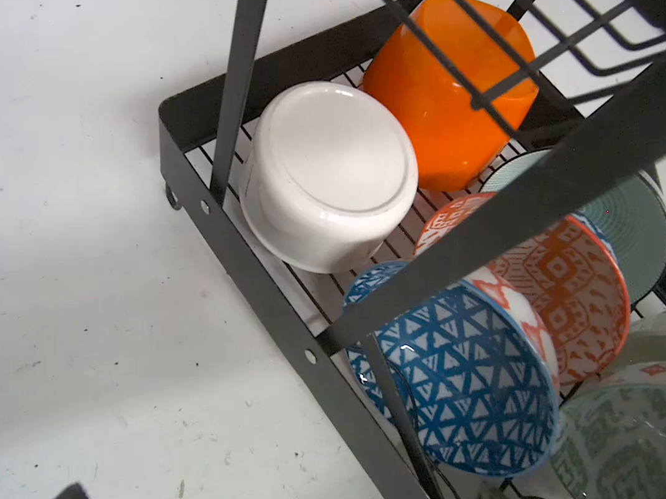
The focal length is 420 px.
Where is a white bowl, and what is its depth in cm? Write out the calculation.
Pixel: (329, 173)
Endpoints: (259, 118), (389, 234)
Apparent size = sqrt((389 - 259)**2 + (234 - 118)**2) = 174 px
Physical size ~ 9.6 cm
Distance from the camera = focal length * physical size / apparent size = 420 * 9.6 / 174 = 23.2 cm
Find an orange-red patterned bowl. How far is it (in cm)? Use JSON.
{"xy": [569, 291], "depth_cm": 26.7}
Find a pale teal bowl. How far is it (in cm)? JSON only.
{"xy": [633, 220], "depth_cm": 25.2}
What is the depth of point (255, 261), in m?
0.213
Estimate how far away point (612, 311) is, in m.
0.240
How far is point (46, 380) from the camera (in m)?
0.235
